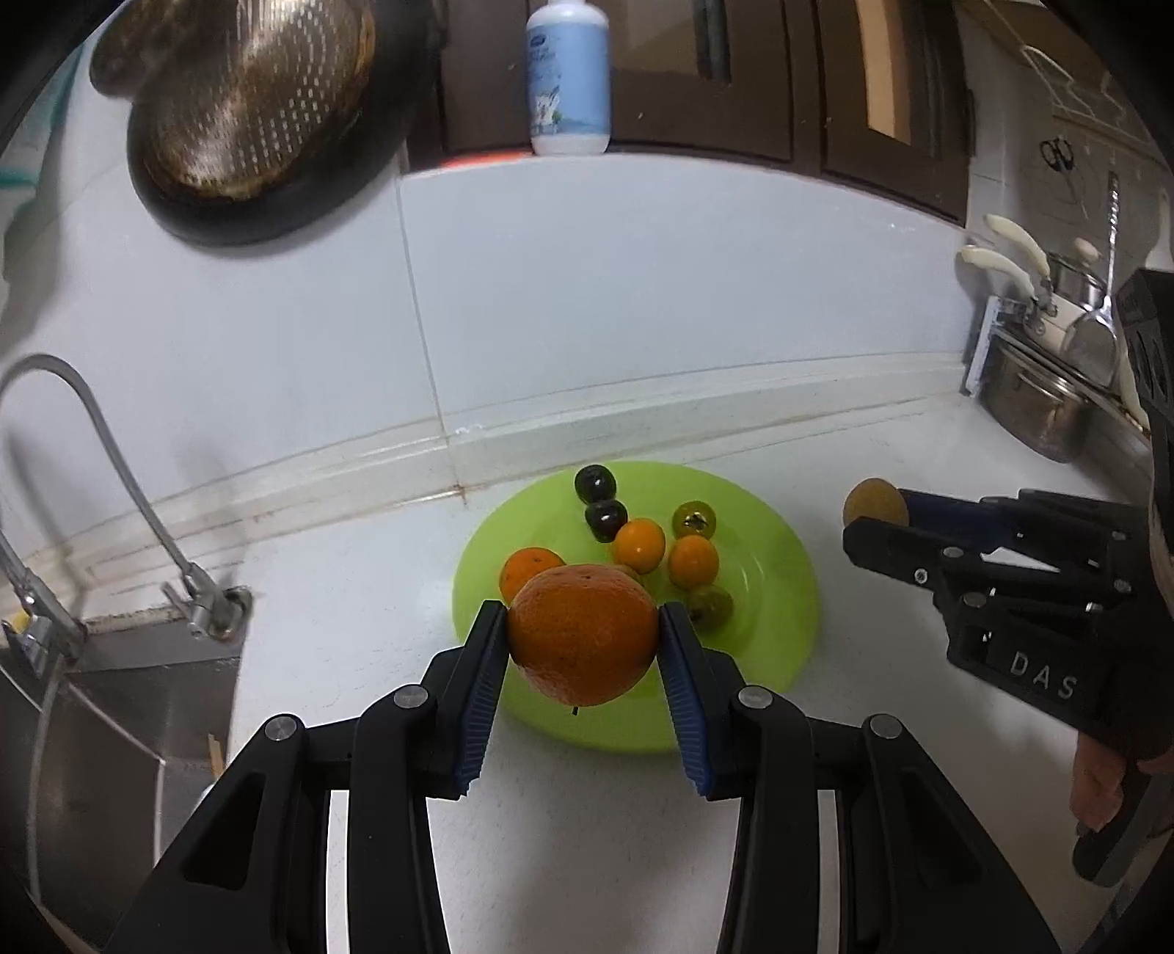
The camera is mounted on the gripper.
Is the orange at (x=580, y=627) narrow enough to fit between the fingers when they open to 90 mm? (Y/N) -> Y
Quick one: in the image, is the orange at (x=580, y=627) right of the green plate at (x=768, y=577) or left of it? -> left
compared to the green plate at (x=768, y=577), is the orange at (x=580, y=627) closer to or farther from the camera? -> closer
